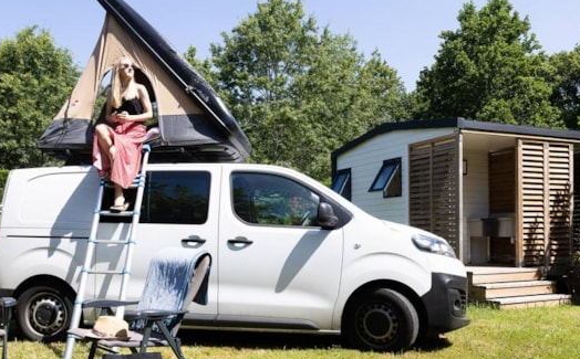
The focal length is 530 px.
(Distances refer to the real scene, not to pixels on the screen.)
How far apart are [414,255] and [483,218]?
792cm

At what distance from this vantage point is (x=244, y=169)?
5682mm

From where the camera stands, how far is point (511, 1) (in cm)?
2856

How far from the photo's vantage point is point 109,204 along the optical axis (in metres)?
5.84

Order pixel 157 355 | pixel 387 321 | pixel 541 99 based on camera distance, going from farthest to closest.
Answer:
pixel 541 99, pixel 387 321, pixel 157 355

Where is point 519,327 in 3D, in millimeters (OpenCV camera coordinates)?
(2906, 1884, 6727)

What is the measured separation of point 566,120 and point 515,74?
660cm

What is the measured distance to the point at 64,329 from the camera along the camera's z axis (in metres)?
5.59

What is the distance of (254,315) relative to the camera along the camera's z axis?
5.31 meters

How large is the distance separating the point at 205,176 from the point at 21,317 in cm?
254

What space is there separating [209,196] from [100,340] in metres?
2.33

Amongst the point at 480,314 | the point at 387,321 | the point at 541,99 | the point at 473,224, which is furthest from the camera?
the point at 541,99

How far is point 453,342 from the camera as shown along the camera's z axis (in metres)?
5.74

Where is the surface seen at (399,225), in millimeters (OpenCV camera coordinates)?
(1167, 504, 5717)

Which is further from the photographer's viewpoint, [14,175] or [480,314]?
[480,314]

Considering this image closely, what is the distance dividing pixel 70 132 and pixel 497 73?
24.8m

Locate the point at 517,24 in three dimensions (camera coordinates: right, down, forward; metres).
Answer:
(11.66, -7.92, 28.31)

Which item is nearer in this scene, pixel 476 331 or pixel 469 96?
pixel 476 331

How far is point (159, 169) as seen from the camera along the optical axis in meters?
5.86

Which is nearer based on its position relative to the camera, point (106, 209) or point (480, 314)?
point (106, 209)

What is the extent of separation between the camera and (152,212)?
5.72 metres

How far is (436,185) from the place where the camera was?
34.8 feet

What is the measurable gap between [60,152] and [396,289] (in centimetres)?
463
